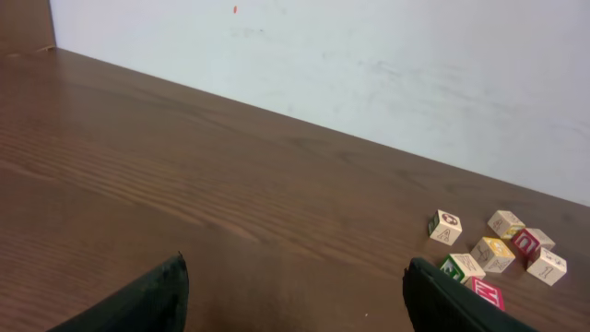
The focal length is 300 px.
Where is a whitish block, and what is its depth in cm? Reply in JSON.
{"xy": [548, 266], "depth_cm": 37.2}
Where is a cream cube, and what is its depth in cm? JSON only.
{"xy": [504, 222], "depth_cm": 43.5}
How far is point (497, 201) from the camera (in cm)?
53.5
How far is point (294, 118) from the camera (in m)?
0.608
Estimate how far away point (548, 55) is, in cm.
49.9
